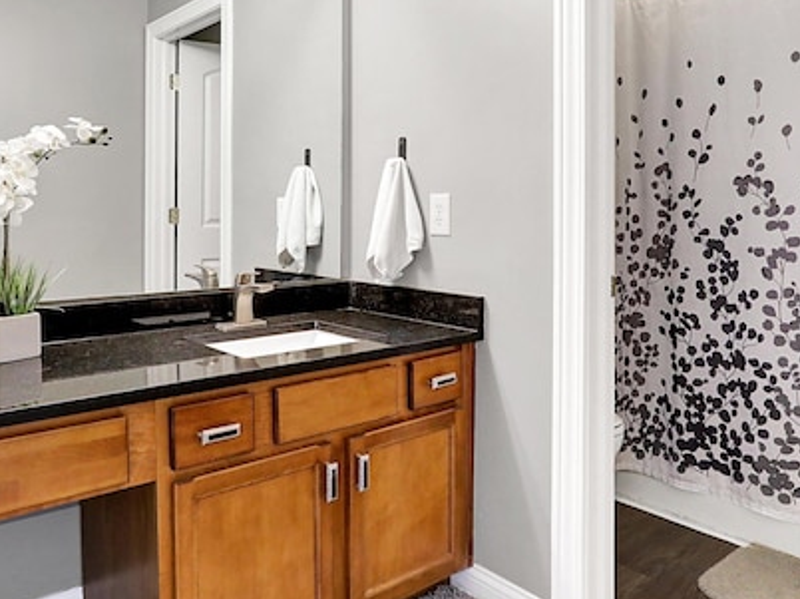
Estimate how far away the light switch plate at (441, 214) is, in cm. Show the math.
Endpoints: (439, 192), (439, 236)
Actual size ~ 13.4 cm
Apparent size = 236 - 192 = 44 px
Focal length ~ 720 px
Distance from the camera = focal length * actual size / apparent size = 720 * 13.4 / 44 = 219.3 cm
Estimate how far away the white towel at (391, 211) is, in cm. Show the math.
Endpoints: (403, 157), (380, 282)
Actual size ~ 39.7 cm
Apparent size = sqrt((403 - 380)**2 + (282 - 157)**2) = 127 px
Distance from the camera = focal length * actual size / apparent size = 720 * 39.7 / 127 = 225.1 cm
